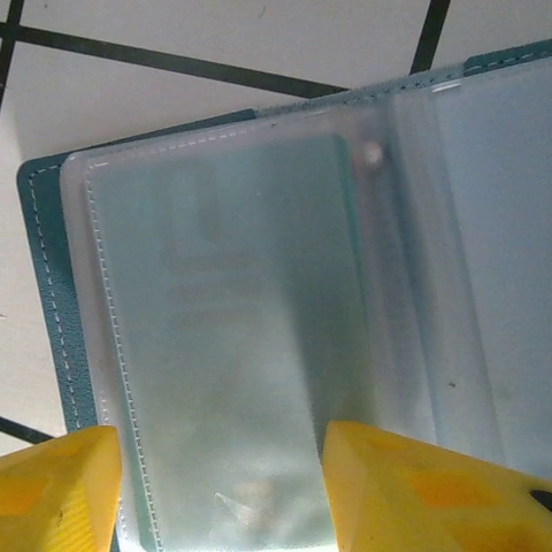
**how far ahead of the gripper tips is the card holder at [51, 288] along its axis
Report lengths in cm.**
3.3 centimetres or so.

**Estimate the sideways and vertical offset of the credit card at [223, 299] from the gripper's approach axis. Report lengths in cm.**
Shift 0.1 centimetres to the right and 2.1 centimetres up.

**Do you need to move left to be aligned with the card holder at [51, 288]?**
Yep.

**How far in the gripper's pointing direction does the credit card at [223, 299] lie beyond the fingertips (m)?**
About 0.024 metres.

